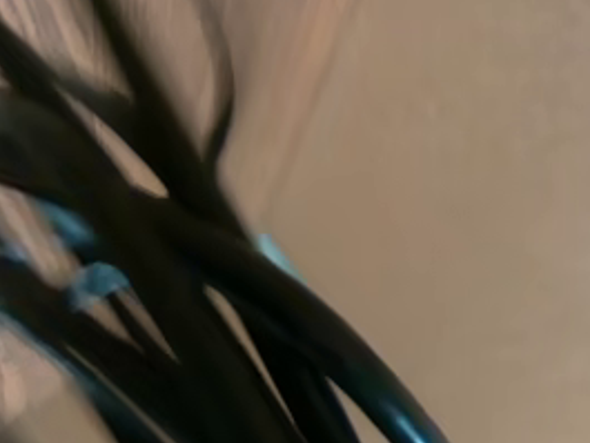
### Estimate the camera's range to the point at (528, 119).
54.8 centimeters

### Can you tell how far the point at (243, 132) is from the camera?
68.7 centimeters

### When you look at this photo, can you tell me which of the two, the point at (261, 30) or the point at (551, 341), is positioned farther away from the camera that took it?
The point at (551, 341)

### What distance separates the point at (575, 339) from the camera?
64.8 centimeters

